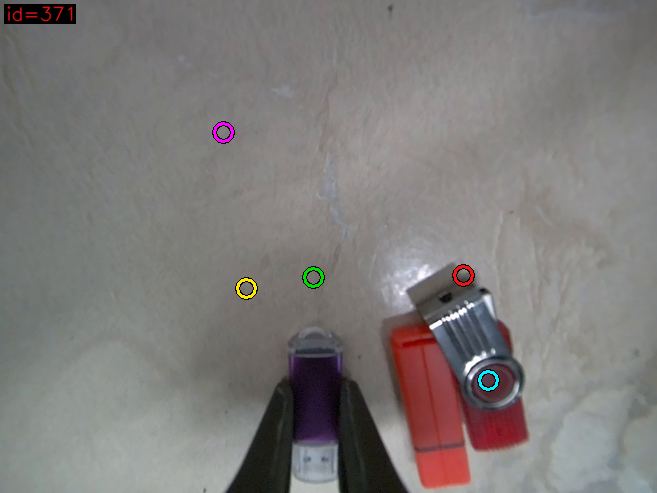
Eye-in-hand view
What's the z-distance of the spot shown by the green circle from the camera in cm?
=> 8.0 cm
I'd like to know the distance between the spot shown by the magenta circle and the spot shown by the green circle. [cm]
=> 4.3 cm
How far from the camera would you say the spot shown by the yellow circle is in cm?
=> 8.0 cm
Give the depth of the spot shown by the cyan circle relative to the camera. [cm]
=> 8.6 cm
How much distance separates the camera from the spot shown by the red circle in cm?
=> 8.3 cm
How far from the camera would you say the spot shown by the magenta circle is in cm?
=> 6.9 cm
